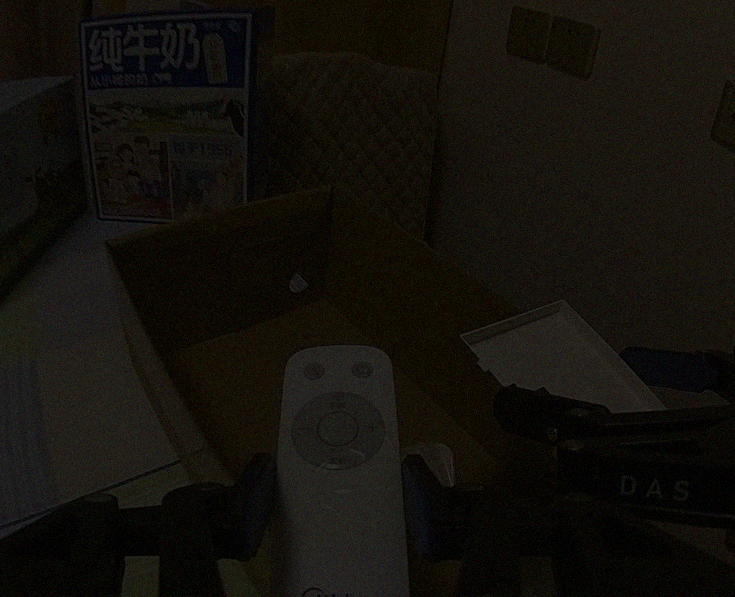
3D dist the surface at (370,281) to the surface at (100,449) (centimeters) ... 27.4
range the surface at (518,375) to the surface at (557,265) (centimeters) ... 67.5
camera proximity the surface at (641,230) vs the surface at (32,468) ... surface at (32,468)
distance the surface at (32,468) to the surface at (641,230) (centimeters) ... 81.5
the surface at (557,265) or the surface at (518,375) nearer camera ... surface at (518,375)
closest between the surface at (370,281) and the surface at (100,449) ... surface at (100,449)
